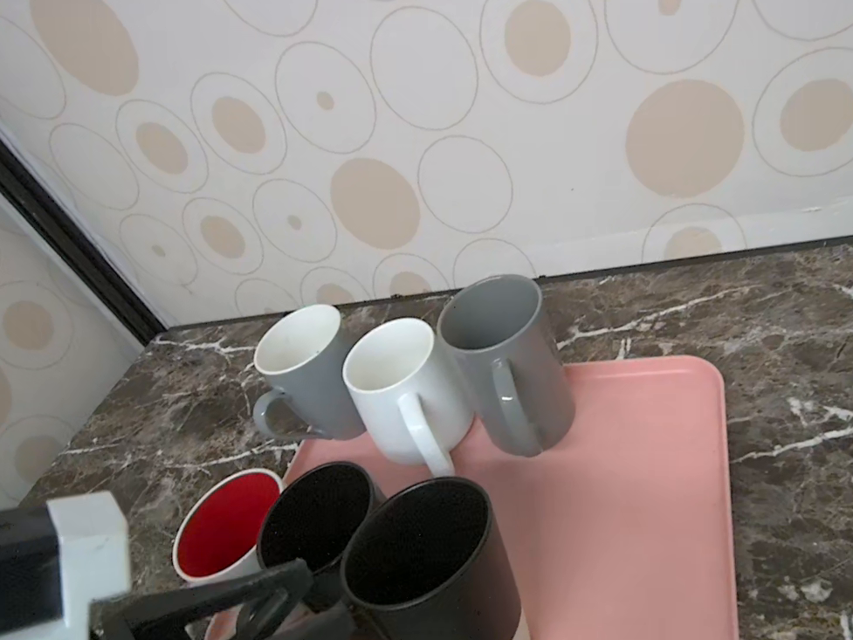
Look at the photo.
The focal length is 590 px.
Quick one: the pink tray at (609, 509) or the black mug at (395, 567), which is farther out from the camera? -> The pink tray sits farther back.
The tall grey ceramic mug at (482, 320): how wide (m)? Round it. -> The tall grey ceramic mug at (482, 320): about 0.07 meters.
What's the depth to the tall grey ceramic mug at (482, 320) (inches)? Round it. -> Maybe 18 inches.
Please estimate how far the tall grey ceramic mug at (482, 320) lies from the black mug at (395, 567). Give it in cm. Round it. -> About 19 centimeters, straight-line.
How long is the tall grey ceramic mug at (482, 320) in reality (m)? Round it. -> 0.13 meters end to end.
